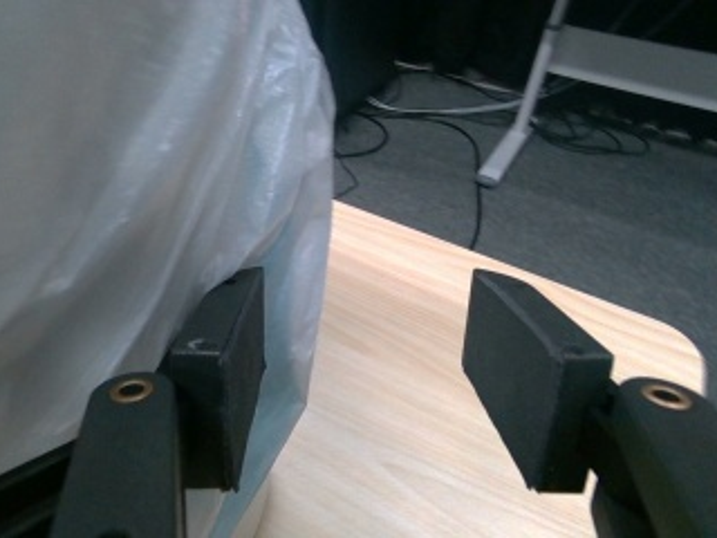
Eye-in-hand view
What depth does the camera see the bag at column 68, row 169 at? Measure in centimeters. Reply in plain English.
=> The bag at column 68, row 169 lies at roughly 6.8 cm from the camera.
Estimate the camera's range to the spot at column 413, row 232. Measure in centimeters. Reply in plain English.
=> From the viewpoint of this photo, the spot at column 413, row 232 is 37.1 cm away.
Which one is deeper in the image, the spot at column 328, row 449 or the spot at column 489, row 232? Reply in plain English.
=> Ranking the spot at column 489, row 232 and the spot at column 328, row 449 by depth, the farther comes out as the spot at column 489, row 232.
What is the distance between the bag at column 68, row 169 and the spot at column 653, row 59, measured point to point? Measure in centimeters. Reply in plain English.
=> The real-world distance between the bag at column 68, row 169 and the spot at column 653, row 59 is approximately 188.9 cm.
